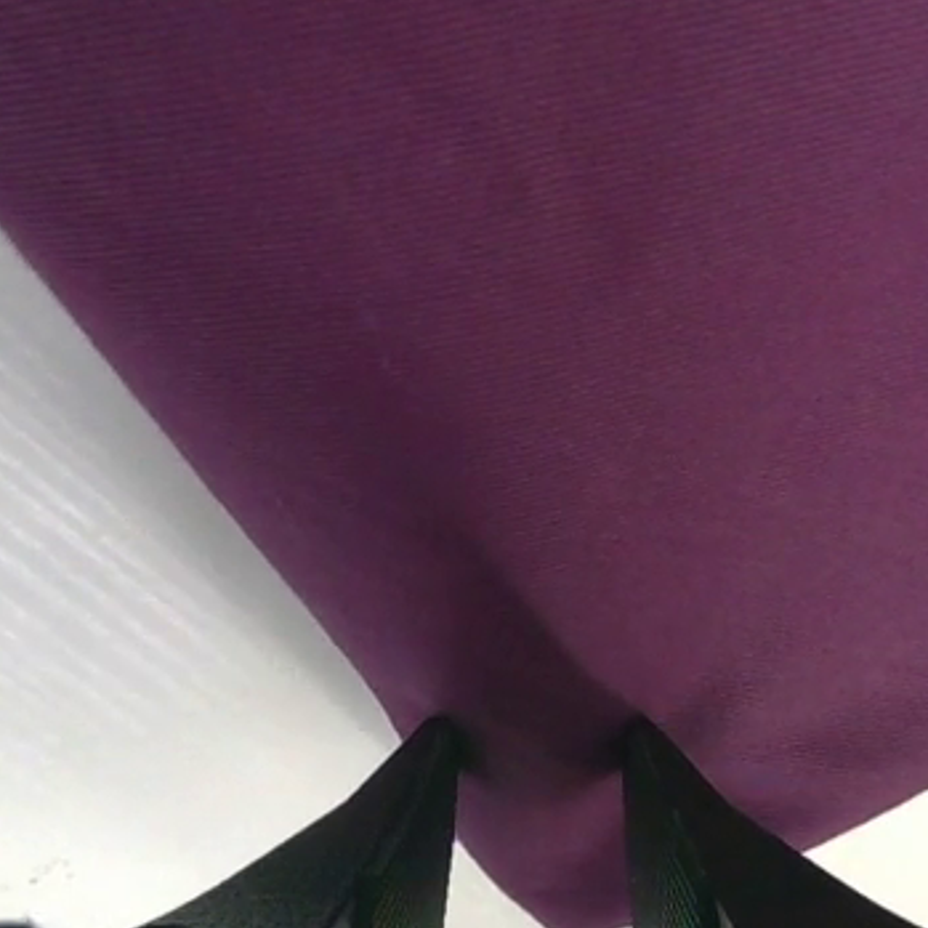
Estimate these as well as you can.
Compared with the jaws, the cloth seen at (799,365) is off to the right.
